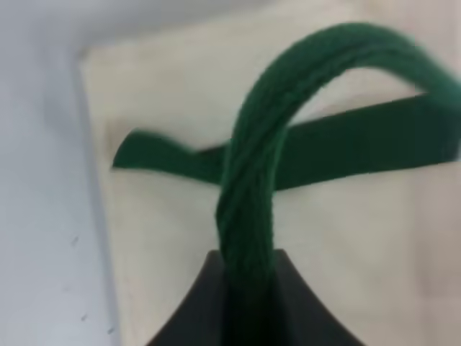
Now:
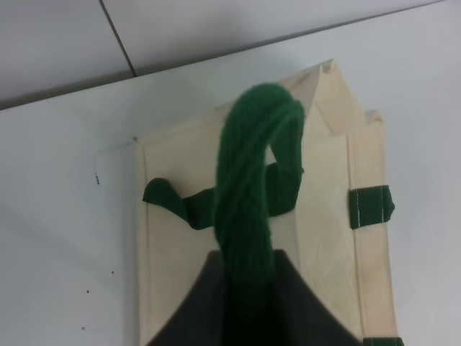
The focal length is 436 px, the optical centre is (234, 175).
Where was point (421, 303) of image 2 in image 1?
out of view
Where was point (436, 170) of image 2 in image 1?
out of view
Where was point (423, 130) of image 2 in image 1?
out of view
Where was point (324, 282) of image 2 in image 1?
[447, 265]
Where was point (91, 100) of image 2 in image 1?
out of view
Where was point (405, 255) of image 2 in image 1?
out of view
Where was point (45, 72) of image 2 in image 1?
out of view
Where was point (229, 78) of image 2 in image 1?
out of view
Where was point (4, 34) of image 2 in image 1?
out of view
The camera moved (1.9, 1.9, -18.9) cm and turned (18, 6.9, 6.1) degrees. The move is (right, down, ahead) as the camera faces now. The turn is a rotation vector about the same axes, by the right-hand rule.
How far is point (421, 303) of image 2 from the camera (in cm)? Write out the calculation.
Match in image 1: out of view, so can't triangulate
Depth ≈ 48.0 cm
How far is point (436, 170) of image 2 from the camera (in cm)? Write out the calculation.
Match in image 1: out of view, so can't triangulate
Depth ≈ 51.7 cm
